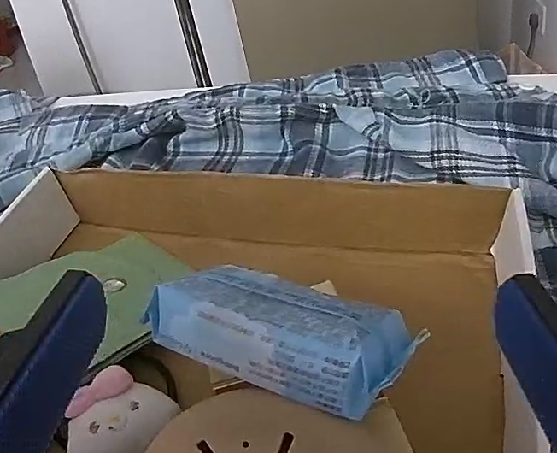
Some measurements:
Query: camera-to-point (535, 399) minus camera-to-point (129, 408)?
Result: Around -8.8 cm.
